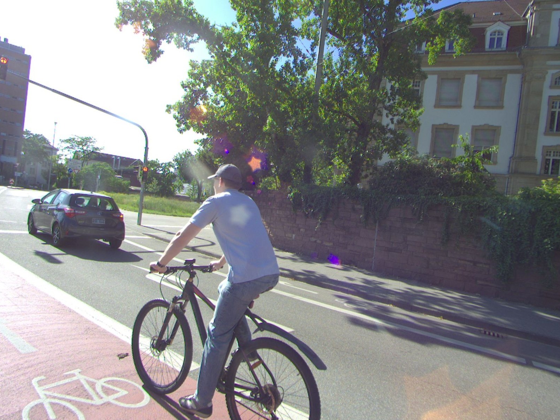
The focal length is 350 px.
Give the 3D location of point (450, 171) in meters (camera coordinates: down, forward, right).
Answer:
(-1.11, 10.52, 5.18)

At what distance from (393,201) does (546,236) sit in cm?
390

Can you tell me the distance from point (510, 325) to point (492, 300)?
2169 mm

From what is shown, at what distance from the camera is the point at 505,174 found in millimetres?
27319

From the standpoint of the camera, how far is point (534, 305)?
8.49 m

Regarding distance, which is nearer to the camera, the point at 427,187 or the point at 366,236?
the point at 427,187

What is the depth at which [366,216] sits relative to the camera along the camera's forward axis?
37.3ft

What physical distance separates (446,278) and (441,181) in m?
2.88

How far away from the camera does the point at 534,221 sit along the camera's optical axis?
8596mm

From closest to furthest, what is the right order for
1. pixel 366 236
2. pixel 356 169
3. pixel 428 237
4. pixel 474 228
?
pixel 474 228
pixel 428 237
pixel 366 236
pixel 356 169

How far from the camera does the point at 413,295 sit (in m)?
8.33

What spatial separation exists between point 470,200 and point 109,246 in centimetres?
1053

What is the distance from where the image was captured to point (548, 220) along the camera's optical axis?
8.35 meters

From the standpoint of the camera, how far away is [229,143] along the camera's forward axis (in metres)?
17.3

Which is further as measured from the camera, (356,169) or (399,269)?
(356,169)

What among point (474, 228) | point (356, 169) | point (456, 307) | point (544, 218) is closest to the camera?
point (456, 307)

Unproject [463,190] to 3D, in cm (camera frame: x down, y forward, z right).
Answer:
(-53, 1012, 537)

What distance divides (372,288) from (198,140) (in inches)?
515

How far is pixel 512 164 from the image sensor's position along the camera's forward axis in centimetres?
2681

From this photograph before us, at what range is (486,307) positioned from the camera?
25.9 feet

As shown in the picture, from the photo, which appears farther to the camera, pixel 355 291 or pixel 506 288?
pixel 506 288

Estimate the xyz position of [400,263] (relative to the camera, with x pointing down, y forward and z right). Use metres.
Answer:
(1.60, 10.62, 3.72)

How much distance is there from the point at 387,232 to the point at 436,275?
190cm
